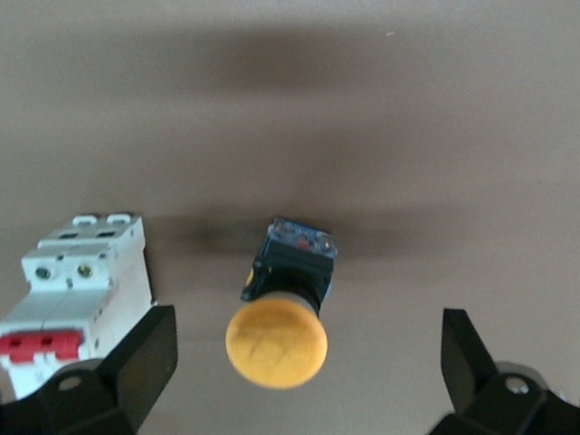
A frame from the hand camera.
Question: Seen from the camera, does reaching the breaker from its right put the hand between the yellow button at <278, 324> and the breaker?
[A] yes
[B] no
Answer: [A]

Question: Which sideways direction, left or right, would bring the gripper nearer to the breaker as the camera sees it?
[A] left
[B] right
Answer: [A]

